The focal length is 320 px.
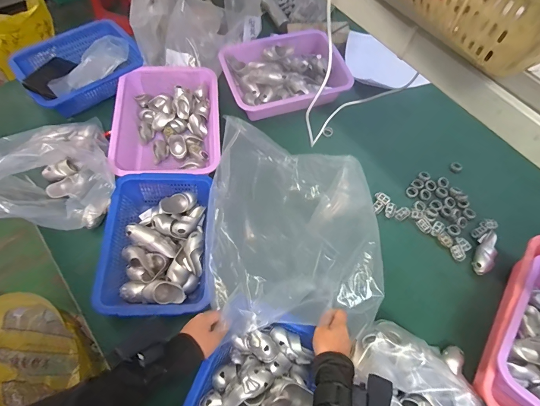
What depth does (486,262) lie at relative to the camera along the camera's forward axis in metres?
0.65

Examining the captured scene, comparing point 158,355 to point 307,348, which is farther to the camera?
point 307,348

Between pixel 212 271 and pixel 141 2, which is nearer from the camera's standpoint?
pixel 212 271

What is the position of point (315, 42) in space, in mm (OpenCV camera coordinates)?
(127, -444, 877)

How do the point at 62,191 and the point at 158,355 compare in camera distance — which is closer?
the point at 158,355

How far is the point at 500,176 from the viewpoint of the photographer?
2.859ft

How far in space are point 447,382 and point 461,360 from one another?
6.88 inches

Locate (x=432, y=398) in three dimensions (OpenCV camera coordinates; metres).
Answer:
(0.234, 0.281, 0.453)

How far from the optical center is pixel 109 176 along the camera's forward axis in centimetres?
60.1

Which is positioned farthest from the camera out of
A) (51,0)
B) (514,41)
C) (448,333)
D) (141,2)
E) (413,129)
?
(51,0)

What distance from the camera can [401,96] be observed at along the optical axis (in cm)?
90.4

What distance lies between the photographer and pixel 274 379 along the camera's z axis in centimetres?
48.1

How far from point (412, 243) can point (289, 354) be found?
370 mm

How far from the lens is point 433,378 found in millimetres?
426

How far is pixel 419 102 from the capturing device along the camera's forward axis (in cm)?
90.7

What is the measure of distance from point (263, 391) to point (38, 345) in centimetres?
72.3

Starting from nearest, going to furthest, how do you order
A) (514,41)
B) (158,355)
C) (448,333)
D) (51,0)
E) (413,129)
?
(514,41)
(158,355)
(448,333)
(413,129)
(51,0)

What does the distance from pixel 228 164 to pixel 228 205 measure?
0.310 feet

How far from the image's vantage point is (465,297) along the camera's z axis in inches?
25.12

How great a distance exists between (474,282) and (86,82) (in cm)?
93.9

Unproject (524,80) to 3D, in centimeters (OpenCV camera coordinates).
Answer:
(19.7, -9.5, 24.4)

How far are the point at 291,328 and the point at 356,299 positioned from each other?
0.398 ft

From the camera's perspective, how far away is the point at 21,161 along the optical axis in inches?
19.51
